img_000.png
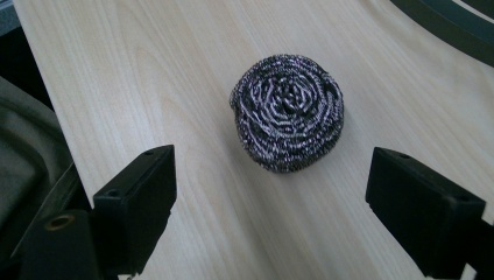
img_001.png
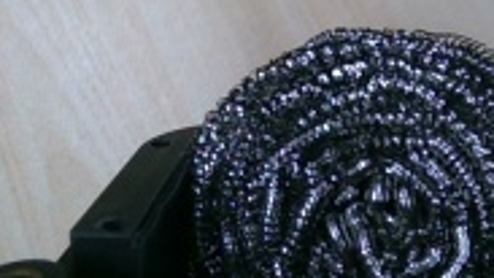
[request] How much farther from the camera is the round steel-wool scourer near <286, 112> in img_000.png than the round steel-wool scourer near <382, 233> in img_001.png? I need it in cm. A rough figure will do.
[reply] 5 cm
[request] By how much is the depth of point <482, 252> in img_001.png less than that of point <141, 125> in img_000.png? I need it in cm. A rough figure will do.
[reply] 9 cm
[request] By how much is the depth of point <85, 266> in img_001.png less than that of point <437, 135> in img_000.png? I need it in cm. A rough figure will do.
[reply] 8 cm
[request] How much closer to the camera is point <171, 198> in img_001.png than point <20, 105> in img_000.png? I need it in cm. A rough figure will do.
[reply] 18 cm
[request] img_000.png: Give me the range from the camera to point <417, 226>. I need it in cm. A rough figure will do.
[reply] about 7 cm
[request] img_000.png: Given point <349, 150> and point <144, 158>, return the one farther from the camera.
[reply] point <349, 150>
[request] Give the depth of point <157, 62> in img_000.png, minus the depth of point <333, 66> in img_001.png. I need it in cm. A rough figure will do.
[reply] 9 cm
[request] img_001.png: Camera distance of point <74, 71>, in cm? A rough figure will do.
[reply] about 16 cm
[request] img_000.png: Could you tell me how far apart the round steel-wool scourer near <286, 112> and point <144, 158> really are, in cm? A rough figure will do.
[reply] about 7 cm
